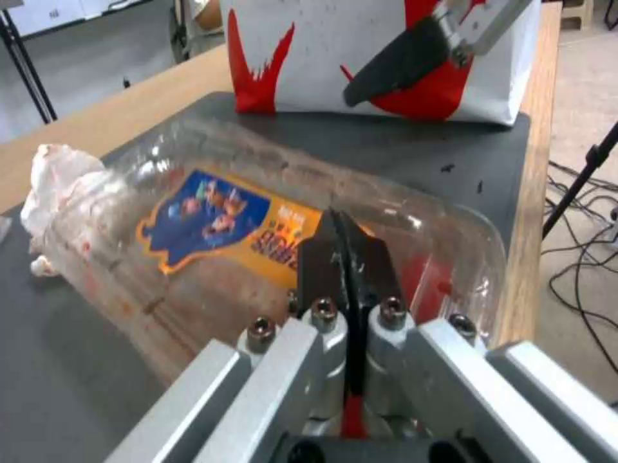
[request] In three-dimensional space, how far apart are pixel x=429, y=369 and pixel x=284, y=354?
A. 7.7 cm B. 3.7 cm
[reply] B. 3.7 cm
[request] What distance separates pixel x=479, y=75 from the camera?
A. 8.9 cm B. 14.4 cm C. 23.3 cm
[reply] C. 23.3 cm
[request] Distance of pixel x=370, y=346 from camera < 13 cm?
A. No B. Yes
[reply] B. Yes
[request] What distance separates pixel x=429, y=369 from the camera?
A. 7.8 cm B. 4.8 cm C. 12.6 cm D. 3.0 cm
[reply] A. 7.8 cm
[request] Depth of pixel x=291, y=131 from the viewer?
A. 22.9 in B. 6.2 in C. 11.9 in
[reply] C. 11.9 in
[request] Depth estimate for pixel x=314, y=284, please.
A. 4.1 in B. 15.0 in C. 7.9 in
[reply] A. 4.1 in
